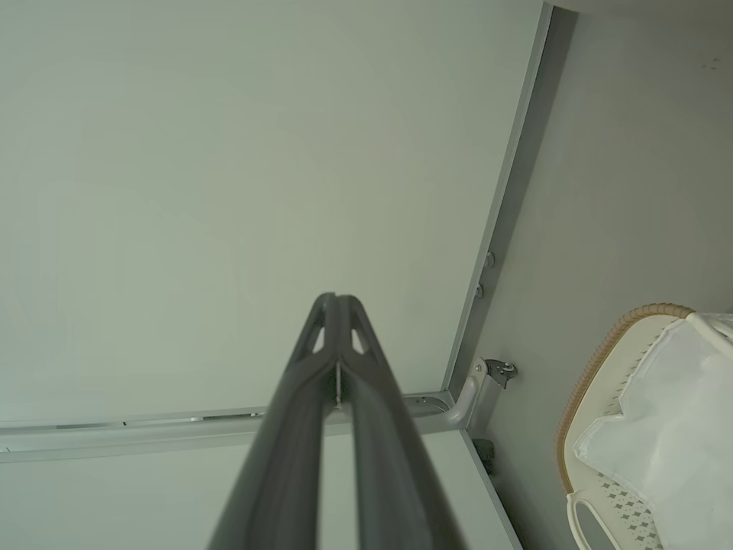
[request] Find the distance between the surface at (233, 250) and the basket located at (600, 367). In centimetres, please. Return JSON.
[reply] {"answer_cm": 61.3}
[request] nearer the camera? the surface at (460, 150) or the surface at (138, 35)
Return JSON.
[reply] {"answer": "surface at (138, 35)"}
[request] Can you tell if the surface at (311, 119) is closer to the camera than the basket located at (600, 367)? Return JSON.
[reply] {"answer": false}
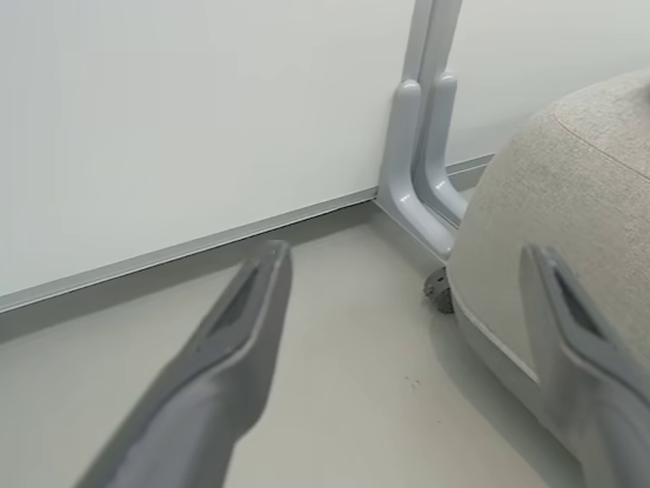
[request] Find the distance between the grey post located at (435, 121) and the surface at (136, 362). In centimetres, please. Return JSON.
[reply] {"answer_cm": 48.3}
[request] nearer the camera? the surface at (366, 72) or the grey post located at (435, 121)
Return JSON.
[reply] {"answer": "surface at (366, 72)"}
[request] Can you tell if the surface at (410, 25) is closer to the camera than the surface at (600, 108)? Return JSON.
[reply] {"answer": false}
